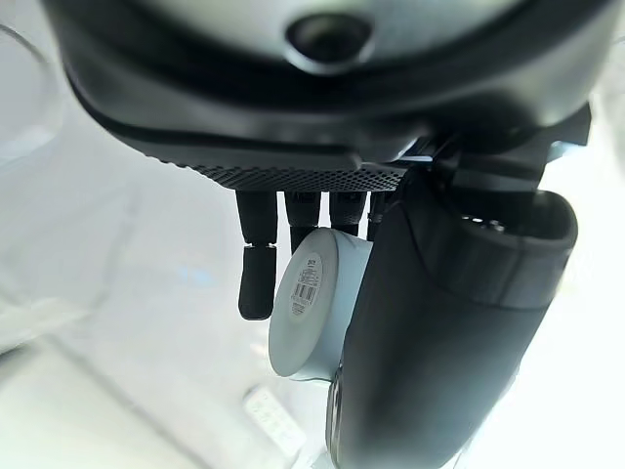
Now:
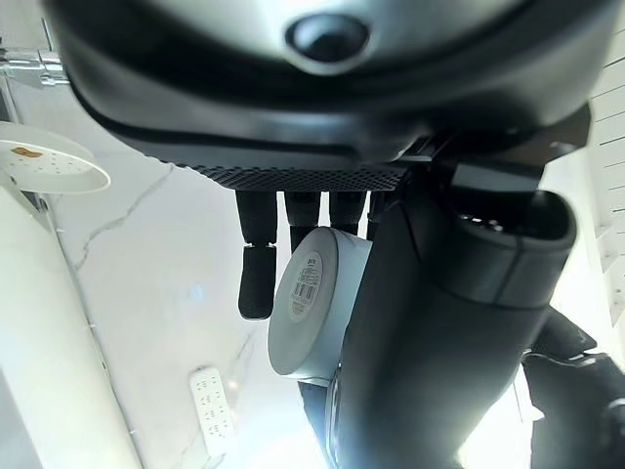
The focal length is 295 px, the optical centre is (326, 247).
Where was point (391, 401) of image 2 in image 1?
on the gripper
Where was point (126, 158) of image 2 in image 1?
[83, 220]
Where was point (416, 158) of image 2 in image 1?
on the gripper
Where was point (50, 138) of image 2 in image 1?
out of view
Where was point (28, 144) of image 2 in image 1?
out of view
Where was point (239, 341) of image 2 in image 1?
hidden
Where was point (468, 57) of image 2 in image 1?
on the gripper
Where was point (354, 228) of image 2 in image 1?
on the gripper
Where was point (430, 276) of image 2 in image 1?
on the gripper
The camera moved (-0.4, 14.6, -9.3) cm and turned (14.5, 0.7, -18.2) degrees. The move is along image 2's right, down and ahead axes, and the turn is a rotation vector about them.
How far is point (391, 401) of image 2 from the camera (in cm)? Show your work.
Same point in image 1: it moves with the camera, so can't triangulate
Depth ≈ 7.7 cm
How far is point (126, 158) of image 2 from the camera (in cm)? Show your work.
Same point in image 1: (83, 220)
Lens distortion: small
Without the rotation = (83, 220) rotated by (-14.5, -0.7, 18.2) degrees = (91, 219)
Parallax in y = 219 − 158 = 61 px
Pixels from centre = 219 − 247 = -28 px
Depth = (focal length × move down − pixels from centre × move ahead) / parallax = (295 × 14.6 − (-28) × (-9.3)) / 61 = (4307 − 260.4) / 61 = 4046.6 / 61 = 66.3 cm
